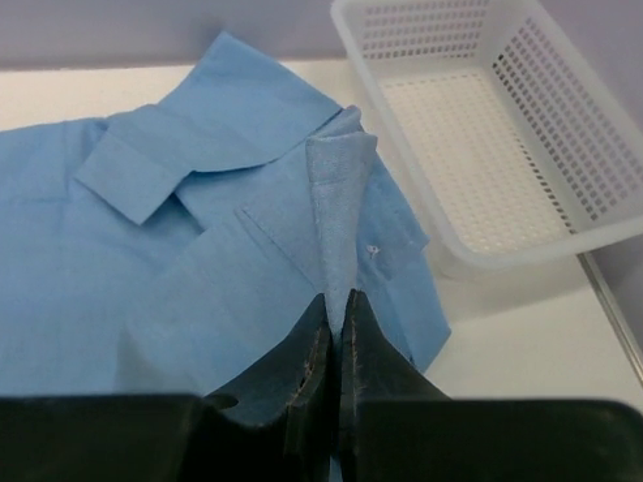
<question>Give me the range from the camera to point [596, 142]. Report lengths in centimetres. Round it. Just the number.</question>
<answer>53</answer>
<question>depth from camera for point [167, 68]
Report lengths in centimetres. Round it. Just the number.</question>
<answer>60</answer>
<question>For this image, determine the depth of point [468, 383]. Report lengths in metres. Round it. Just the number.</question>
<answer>0.46</answer>
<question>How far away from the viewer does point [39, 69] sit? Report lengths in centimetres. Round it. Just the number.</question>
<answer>57</answer>
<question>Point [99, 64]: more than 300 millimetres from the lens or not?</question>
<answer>Yes</answer>
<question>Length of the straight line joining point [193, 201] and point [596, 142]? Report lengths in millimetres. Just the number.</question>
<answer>424</answer>
